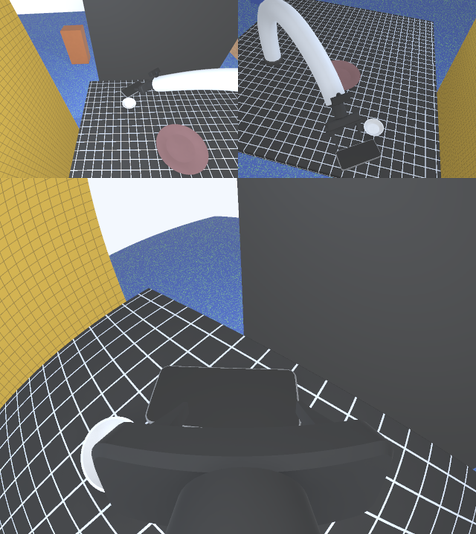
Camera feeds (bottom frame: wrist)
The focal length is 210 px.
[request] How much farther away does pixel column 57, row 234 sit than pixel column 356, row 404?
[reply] 12.1 cm
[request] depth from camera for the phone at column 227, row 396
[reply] 19.7 cm
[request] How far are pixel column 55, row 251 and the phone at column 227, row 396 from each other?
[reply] 56.3 cm
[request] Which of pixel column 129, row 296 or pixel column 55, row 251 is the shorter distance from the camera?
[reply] Pixel column 55, row 251
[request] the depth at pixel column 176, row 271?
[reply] 236.5 cm
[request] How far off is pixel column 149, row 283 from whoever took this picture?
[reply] 220.0 cm
